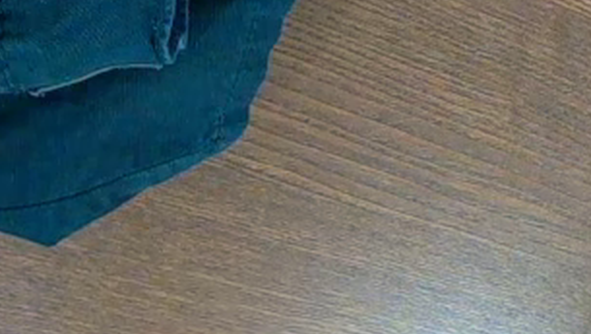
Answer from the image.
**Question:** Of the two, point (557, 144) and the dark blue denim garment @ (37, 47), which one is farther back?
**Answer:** Point (557, 144).

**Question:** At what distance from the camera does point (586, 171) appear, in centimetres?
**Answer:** 27.2 cm.

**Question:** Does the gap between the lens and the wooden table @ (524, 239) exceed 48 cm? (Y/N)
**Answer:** N.

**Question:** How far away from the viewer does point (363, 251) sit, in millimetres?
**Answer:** 263 mm.

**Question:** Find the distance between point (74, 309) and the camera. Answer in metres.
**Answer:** 0.250 m.

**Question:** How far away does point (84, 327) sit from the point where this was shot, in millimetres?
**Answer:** 252 mm.

